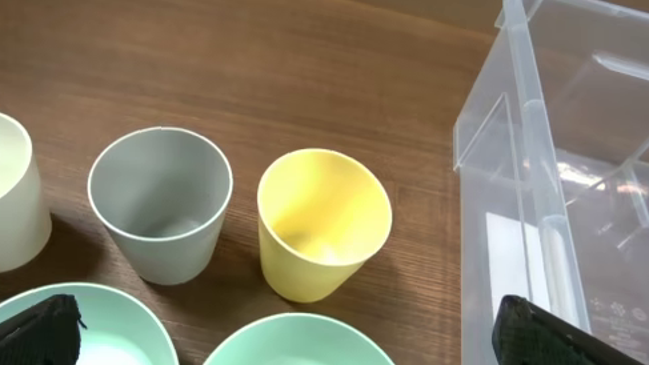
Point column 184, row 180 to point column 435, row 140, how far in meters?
Approx. 0.243 m.
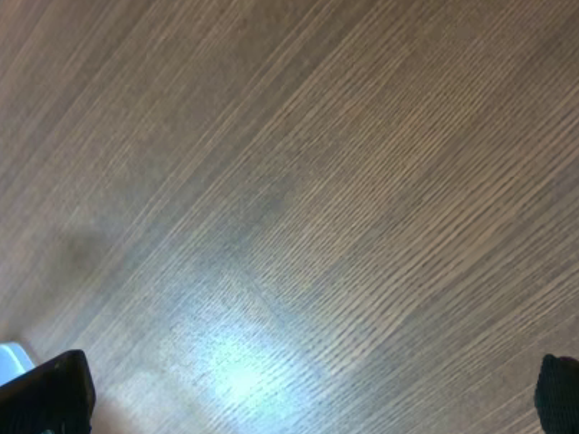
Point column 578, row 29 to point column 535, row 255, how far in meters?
Approx. 0.113 m.
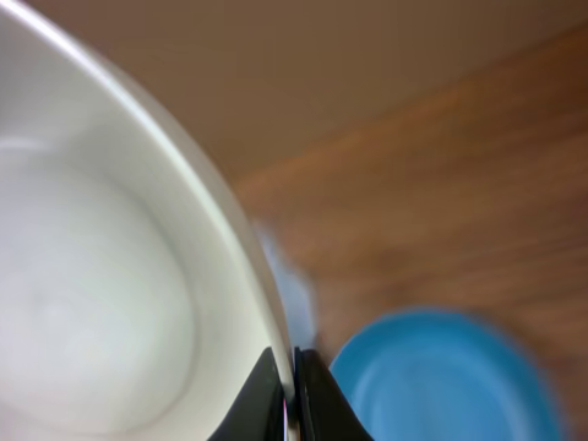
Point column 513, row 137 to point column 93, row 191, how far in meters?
Approx. 0.446 m.
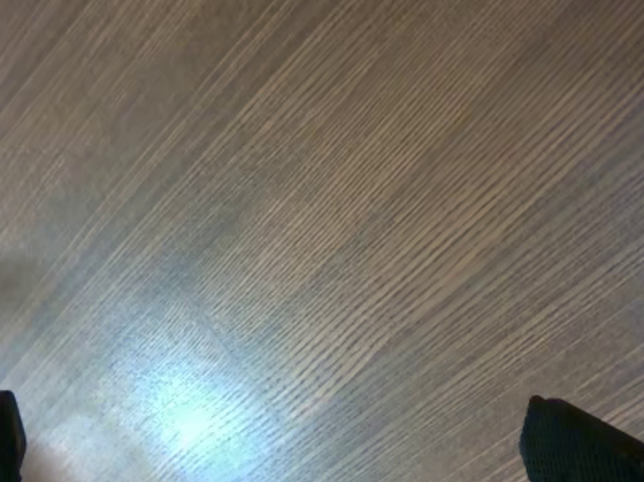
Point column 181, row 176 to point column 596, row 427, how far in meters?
Approx. 0.247 m.
